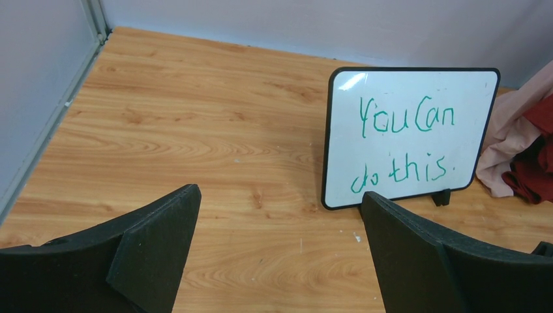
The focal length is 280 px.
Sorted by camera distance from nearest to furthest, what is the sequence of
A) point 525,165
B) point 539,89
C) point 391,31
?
point 539,89 < point 525,165 < point 391,31

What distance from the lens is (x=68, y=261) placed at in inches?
2.32

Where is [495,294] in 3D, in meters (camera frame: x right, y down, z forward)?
(0.043, 0.027, 0.056)

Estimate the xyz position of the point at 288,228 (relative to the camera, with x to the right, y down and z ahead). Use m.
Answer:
(0.011, 0.104, 0.423)

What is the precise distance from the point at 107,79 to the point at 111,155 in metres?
0.184

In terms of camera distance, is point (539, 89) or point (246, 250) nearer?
point (246, 250)

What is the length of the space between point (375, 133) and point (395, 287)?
0.330 m

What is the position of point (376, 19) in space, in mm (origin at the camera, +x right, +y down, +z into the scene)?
(229, -336, 674)

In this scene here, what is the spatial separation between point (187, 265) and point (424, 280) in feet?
1.118

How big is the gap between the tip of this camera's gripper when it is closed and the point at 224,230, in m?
0.277

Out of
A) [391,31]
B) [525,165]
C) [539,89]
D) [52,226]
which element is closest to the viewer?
[52,226]

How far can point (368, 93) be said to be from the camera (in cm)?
38.4

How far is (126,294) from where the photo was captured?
0.081 m

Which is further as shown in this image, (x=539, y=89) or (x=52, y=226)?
(x=539, y=89)

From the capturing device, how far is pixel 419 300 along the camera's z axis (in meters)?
0.087

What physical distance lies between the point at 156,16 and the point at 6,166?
0.423 m

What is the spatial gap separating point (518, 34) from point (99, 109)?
0.994 m

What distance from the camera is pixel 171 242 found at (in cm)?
11.3

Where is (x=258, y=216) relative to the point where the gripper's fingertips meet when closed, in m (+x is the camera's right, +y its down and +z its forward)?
(-0.034, 0.068, 0.275)

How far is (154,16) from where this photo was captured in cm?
63.6

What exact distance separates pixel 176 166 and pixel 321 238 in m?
0.252

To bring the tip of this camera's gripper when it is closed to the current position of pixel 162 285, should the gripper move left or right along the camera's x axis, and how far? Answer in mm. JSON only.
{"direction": "left", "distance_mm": 44}

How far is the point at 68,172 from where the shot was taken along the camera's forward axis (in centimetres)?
40.5

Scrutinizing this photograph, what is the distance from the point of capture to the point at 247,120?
53.8 cm

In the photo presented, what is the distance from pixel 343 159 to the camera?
1.338ft

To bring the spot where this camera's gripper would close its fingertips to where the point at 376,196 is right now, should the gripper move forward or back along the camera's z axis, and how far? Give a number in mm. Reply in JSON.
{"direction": "back", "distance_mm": 18}

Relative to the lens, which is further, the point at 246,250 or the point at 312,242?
the point at 312,242
